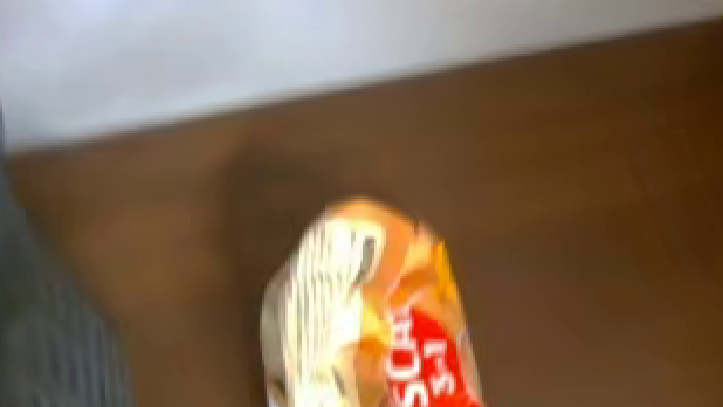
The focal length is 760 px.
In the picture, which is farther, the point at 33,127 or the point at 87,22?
the point at 33,127

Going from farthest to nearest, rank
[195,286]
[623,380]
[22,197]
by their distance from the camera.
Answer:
[22,197], [195,286], [623,380]

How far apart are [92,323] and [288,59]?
25.4cm

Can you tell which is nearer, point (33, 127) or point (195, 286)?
point (195, 286)

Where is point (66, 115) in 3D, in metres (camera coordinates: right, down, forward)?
(-0.216, -0.064, 0.605)

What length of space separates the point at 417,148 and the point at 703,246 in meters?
0.232

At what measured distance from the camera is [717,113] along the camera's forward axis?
59.5cm

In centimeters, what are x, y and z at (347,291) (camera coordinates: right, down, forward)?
(-0.6, 4.5, 38.7)

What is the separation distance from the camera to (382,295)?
0.391 m

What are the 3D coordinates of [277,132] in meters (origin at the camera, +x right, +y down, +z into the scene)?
(-0.063, -0.055, 0.619)

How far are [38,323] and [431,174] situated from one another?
1.063ft

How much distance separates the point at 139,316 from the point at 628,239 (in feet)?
1.179

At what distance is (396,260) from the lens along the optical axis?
392 mm

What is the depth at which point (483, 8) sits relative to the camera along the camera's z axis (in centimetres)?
57.6

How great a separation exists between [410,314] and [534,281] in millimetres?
174

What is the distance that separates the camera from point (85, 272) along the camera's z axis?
0.576m

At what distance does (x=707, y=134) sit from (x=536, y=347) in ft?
0.762

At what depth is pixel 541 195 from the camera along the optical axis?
1.883 ft

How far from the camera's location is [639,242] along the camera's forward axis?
1.803 feet

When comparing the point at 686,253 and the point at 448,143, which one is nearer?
the point at 686,253

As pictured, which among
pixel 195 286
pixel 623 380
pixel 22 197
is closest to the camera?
pixel 623 380

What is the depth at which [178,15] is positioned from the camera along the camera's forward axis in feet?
1.741

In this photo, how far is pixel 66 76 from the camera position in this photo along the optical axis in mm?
565
